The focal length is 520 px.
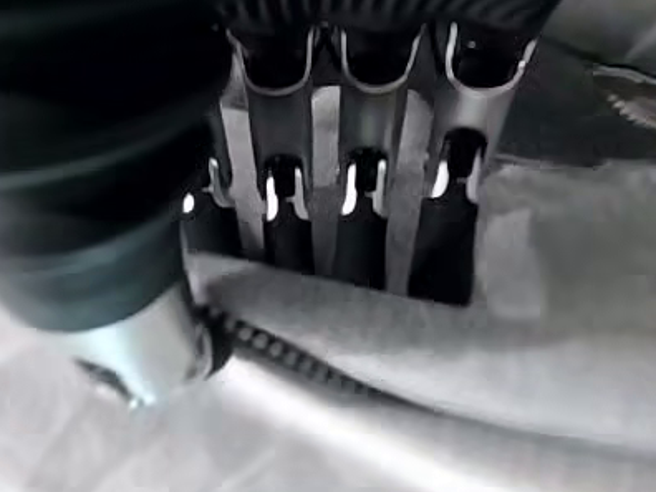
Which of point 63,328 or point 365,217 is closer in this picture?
point 63,328

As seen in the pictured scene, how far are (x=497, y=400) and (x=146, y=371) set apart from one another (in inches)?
2.37

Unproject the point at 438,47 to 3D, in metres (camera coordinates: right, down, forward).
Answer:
(0.019, -0.034, 0.092)

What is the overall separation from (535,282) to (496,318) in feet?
0.066

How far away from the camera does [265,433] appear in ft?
0.314

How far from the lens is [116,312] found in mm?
73

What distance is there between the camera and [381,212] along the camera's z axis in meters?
0.109

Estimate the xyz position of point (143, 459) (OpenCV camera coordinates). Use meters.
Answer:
(-0.036, 0.042, 0.099)

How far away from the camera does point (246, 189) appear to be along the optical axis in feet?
0.409

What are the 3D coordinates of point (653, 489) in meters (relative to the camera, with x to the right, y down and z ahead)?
(0.055, 0.041, 0.089)

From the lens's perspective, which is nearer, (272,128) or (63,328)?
(63,328)

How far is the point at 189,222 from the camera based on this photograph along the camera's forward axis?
0.119m

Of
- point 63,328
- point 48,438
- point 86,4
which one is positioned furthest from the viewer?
point 48,438

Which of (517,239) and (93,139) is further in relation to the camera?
(517,239)

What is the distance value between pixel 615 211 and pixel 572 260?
1.6cm

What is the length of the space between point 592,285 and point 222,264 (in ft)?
0.260

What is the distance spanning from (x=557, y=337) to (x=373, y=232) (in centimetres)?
4.0

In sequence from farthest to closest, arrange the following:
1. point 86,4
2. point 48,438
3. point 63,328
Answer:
point 48,438 > point 63,328 > point 86,4

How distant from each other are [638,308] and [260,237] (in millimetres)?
83

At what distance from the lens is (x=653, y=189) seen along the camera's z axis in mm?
127

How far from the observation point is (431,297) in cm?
10.6

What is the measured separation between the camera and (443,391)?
0.092 meters

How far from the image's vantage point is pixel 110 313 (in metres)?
0.072
